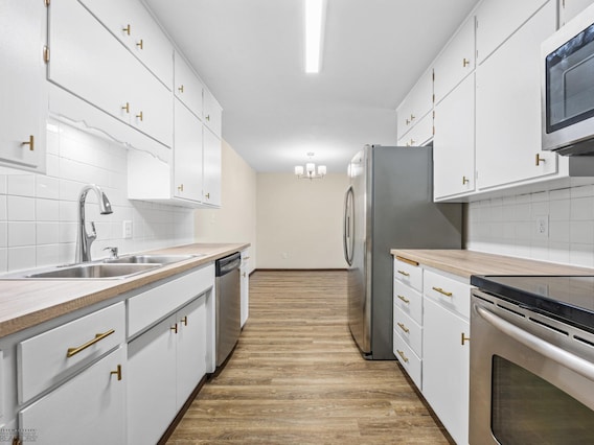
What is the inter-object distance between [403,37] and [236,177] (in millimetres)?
4029

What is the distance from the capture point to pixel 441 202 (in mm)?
2480

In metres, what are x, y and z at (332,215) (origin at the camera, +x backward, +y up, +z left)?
(-7.68, 0.17, -0.88)

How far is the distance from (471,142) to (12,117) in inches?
84.5

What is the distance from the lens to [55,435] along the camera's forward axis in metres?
0.84

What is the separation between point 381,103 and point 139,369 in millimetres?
3136

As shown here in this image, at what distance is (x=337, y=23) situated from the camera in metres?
1.99

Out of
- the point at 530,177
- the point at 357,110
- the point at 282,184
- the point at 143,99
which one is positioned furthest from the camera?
the point at 282,184

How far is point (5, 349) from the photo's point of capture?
71 cm

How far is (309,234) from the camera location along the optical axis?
25.3 ft

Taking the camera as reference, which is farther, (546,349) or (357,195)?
(357,195)

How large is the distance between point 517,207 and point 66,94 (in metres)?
2.44

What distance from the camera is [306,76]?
8.83 feet

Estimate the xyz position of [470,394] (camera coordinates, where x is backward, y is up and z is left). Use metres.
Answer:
(-1.25, -0.70, -0.71)

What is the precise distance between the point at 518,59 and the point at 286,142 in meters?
3.70

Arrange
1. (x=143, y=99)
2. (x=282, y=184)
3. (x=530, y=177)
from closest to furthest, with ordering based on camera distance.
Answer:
1. (x=530, y=177)
2. (x=143, y=99)
3. (x=282, y=184)

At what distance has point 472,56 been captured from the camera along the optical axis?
1863mm

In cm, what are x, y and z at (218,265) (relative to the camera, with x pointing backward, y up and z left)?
(-231, -32, 57)

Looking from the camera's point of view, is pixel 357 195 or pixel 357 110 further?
pixel 357 110

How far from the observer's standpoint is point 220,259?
238 centimetres

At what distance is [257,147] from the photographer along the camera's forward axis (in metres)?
5.24

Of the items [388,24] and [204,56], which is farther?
[204,56]

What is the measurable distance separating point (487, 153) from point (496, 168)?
121 millimetres
